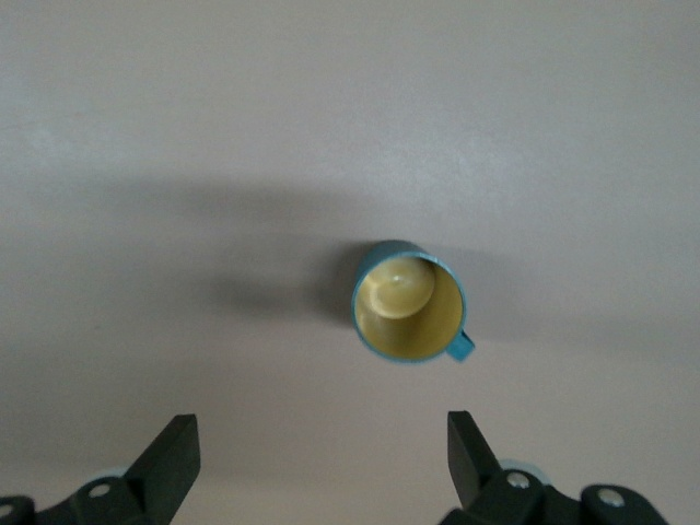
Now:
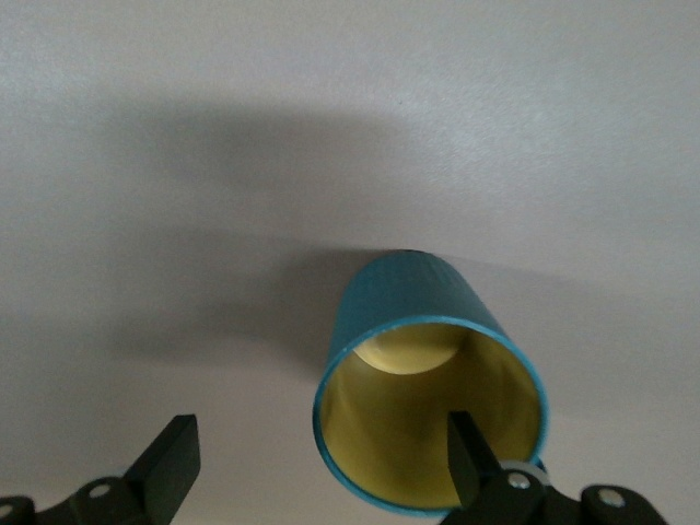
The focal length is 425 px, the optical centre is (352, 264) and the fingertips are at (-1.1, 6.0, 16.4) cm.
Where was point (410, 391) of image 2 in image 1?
[402, 322]
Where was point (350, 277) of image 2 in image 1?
[360, 257]
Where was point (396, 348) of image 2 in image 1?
[390, 300]
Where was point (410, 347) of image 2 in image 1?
[399, 299]
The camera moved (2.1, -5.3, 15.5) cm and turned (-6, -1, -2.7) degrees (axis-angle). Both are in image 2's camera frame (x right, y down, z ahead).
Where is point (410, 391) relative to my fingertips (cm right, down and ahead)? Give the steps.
Same point in image 1: (402, 322)
Lens distortion: small
Without the rotation = (402, 322) rotated by (6, 1, 2.7) degrees = (407, 280)
Shift in y = 280 - 391 = -111 px
Pixels from centre = 280 - 264 = 16 px
Depth = (focal length * move down - pixels from centre * move ahead) / shift = (425 * (-5.3) - 16 * 15.5) / (-111) = (-2252.5 - 248) / (-111) = -2500.5 / (-111) = 22.5 cm
Right of the camera = (x - centre x) * depth / focal length = (410 - 352) * 22.5 / 425 = 3.1 cm
Down from the camera = (y - centre y) * depth / focal length = (391 - 264) * 22.5 / 425 = 6.7 cm
From the fingertips = (right, down, depth) - fingertips = (3.1, 6.7, 22.5) - (-1.1, 6.0, 16.4) = (4.2, 0.7, 6.1) cm
Between the fingers? no
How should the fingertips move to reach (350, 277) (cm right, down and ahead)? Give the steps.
Same point in image 1: (360, 257)
Lens distortion: small
Without the rotation = (360, 257) rotated by (6, 1, 2.7) degrees = (369, 213)
Shift in y = 213 - 277 = -64 px
Pixels from centre = 213 - 264 = -51 px
Depth = (focal length * move down - pixels from centre * move ahead) / shift = (425 * (-5.3) - (-51) * 15.5) / (-64) = (-2252.5 - (-790.5)) / (-64) = -1462 / (-64) = 22.8 cm
Right of the camera = (x - centre x) * depth / focal length = (350 - 352) * 22.8 / 425 = -0.1 cm
Down from the camera = (y - centre y) * depth / focal length = (277 - 264) * 22.8 / 425 = 0.7 cm
From the fingertips = (right, down, depth) - fingertips = (-0.1, 0.7, 22.8) - (-1.1, 6.0, 16.4) = (1.0, -5.3, 6.4) cm
Between the fingers? no
